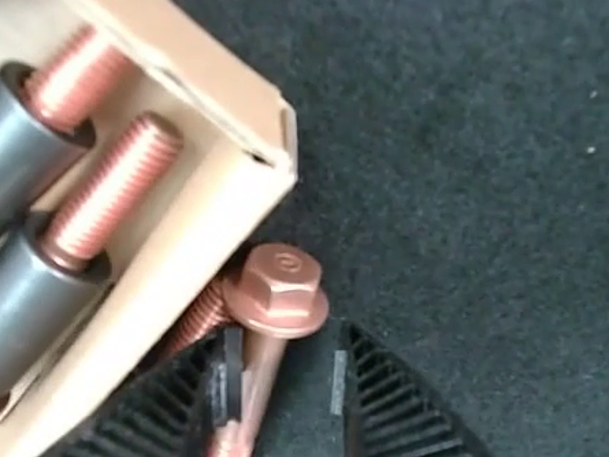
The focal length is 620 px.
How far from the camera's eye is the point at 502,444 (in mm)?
189

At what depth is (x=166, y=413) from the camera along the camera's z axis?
0.328ft

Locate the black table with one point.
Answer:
(538, 140)

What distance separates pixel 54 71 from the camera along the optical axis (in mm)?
110

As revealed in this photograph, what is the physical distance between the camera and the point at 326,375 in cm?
17.5

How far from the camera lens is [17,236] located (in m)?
0.13

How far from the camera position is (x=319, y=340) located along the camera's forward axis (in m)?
0.17

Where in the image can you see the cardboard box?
(214,229)

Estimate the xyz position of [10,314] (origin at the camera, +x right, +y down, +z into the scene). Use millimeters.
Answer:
(-62, 18, 130)

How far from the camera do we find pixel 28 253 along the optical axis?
0.12 meters

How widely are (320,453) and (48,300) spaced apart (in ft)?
0.33

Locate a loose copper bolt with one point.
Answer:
[270, 293]

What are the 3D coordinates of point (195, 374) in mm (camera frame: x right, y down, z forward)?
(-20, 27, 112)

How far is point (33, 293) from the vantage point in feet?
0.42
